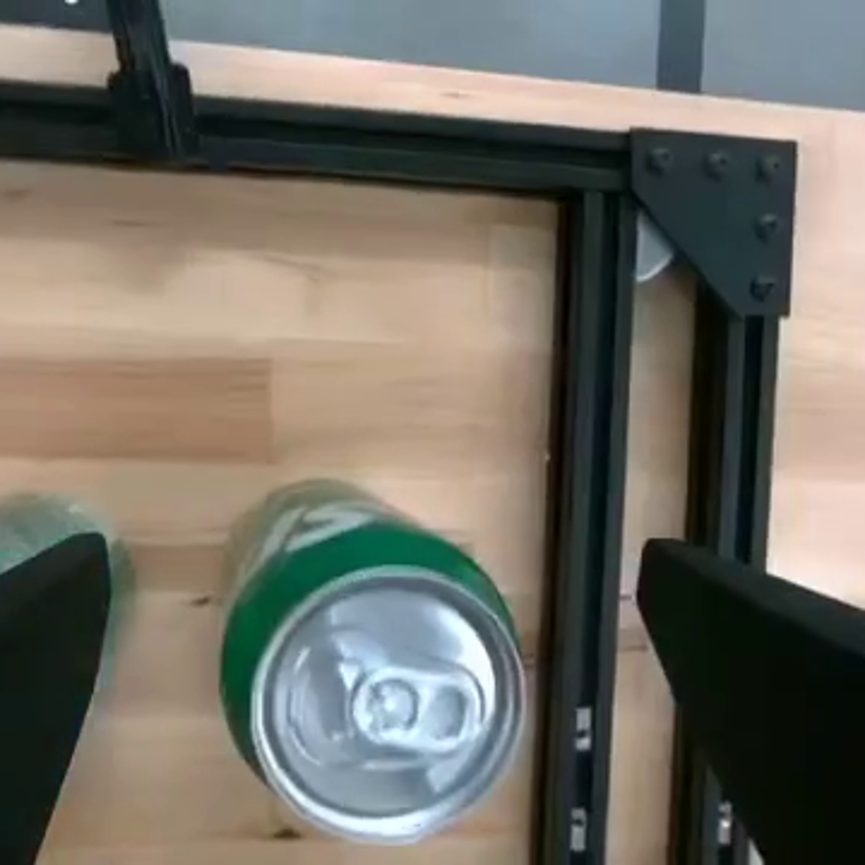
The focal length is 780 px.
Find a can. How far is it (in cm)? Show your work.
Position in the image: (371, 664)
Endpoints: (222, 661), (520, 661)
Apparent size = 520 - 222 = 298 px
Actual size ≈ 5.8 cm
Distance = focal length * actual size / apparent size = 780 * 5.8 / 298 = 15.2 cm
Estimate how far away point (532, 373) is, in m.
0.28
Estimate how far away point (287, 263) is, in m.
0.26
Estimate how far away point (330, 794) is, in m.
0.14
